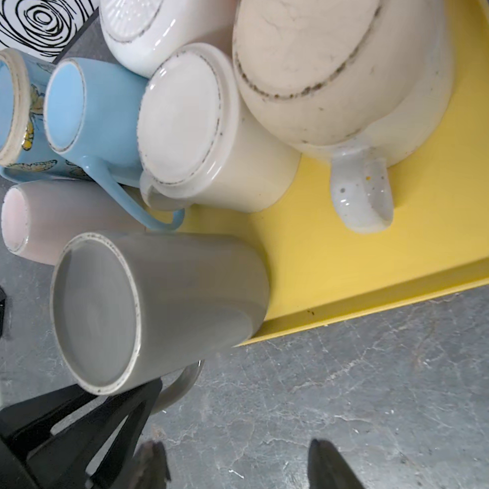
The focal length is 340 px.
(1) Moving the yellow tray at x=478, y=187 away from the photo's centre by pushing: which side is the pusher on, left or right?
Solution: left
(2) Relative to the cream mug at x=348, y=85, is the camera's pointing error a rightward one?
Solution: no
(3) Should a planner that only sees the left half of the picture be able to grasp the yellow tray at x=478, y=187?
Solution: no
